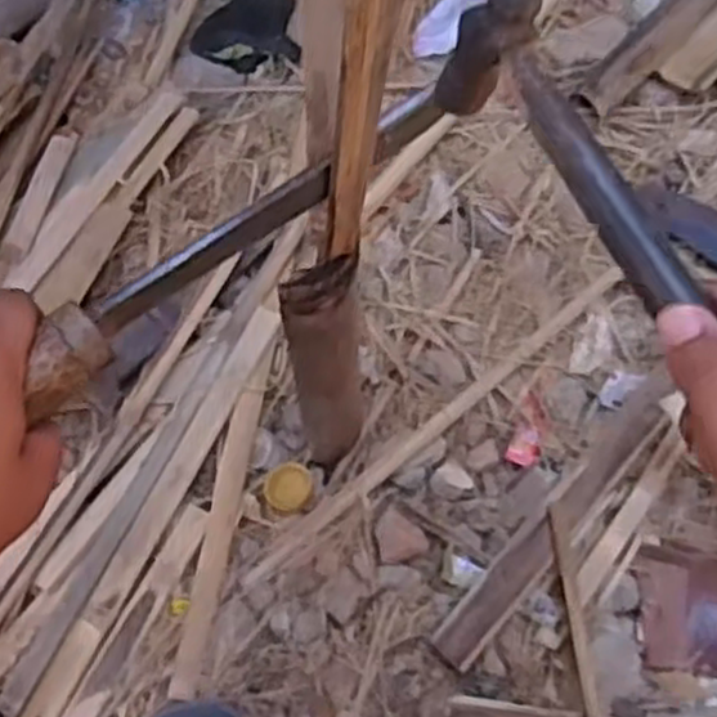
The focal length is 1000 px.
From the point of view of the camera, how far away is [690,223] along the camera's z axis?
36.59 inches

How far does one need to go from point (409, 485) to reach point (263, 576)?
146mm

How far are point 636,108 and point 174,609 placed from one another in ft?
2.116

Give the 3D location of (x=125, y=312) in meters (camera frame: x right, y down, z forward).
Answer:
(-0.094, -0.019, 0.398)

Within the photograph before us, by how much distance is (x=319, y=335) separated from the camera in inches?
22.31

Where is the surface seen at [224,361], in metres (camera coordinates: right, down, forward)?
(-0.116, 0.000, 0.860)

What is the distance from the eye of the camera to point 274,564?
813 millimetres

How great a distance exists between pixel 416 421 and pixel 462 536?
100 mm

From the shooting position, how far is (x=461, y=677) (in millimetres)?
786

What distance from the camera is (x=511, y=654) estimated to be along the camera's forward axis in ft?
2.559

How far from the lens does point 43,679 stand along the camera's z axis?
2.529 feet

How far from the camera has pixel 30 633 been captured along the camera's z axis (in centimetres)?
78.1

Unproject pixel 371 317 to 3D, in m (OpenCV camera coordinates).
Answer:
(0.010, -0.039, 0.890)

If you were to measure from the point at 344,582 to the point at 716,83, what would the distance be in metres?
0.610

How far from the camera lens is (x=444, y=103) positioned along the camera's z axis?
436mm

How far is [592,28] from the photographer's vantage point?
1.046m

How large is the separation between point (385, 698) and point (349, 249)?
1.331 ft

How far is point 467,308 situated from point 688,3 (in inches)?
16.57
